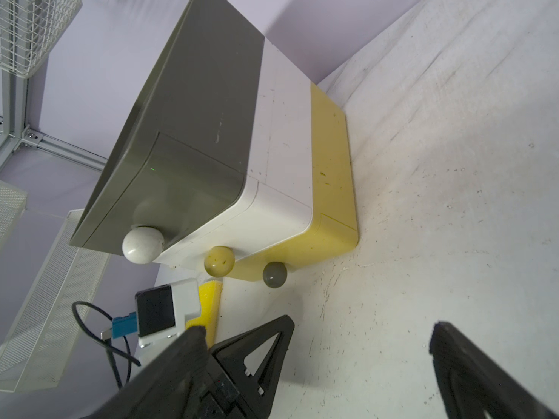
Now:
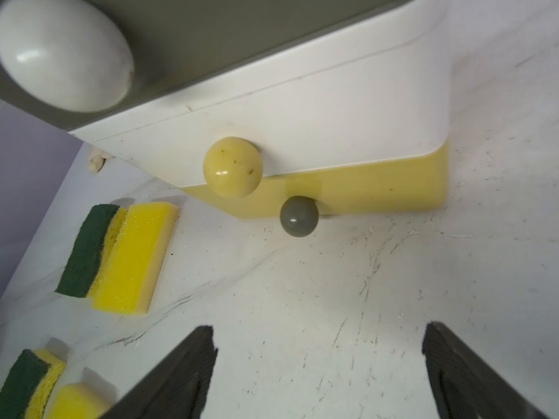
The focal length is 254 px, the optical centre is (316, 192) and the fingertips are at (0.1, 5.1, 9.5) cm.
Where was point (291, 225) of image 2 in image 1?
[269, 281]
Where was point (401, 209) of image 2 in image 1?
[334, 255]
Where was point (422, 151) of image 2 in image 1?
[302, 230]
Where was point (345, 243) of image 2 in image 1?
[310, 285]
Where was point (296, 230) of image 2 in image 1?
[274, 283]
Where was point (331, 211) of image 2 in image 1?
[293, 267]
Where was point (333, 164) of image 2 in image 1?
[269, 245]
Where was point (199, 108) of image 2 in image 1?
[194, 241]
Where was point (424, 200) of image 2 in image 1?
[338, 248]
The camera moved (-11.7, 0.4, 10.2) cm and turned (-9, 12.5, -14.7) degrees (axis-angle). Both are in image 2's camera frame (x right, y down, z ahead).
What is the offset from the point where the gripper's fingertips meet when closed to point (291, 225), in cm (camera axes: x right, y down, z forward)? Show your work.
In image 1: (269, 281)
Lens distortion: small
Without the rotation = (269, 281) rotated by (9, -12.5, 14.7) degrees = (195, 221)
Parallax in x = 195 - 291 = -96 px
Pixels from centre = 195 - 316 = -121 px
Depth = (focal length * move right - pixels from centre * move ahead) / parallax = (254 * (-11.7) - (-121) * 10.2) / (-96) = (-2971.8 - (-1234.2)) / (-96) = -1737.6 / (-96) = 18.1 cm
Right of the camera ~ -1.8 cm
Down from the camera ~ 2.2 cm
From the fingertips = (right, down, depth) - fingertips = (-1.8, 2.2, 18.1) - (0.1, 5.1, 9.5) = (-1.9, -2.9, 8.6) cm
Would the fingertips close on that exact spot? no
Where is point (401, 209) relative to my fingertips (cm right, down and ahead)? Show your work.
In image 1: (334, 255)
Lens distortion: small
Without the rotation = (334, 255) rotated by (9, -12.5, 14.7) degrees = (268, 210)
Parallax in x = 268 - 401 = -133 px
Pixels from centre = 268 - 316 = -48 px
Depth = (focal length * move right - pixels from centre * move ahead) / parallax = (254 * (-11.7) - (-48) * 10.2) / (-133) = (-2971.8 - (-489.6)) / (-133) = -2482.2 / (-133) = 18.7 cm
Right of the camera = (x - centre x) * depth / focal length = (401 - 316) * 18.7 / 254 = 6.3 cm
Down from the camera = (y - centre y) * depth / focal length = (209 - 192) * 18.7 / 254 = 1.3 cm
From the fingertips = (right, down, depth) - fingertips = (6.3, 1.3, 18.7) - (0.1, 5.1, 9.5) = (6.2, -3.8, 9.2) cm
Would the fingertips close on that exact spot? no
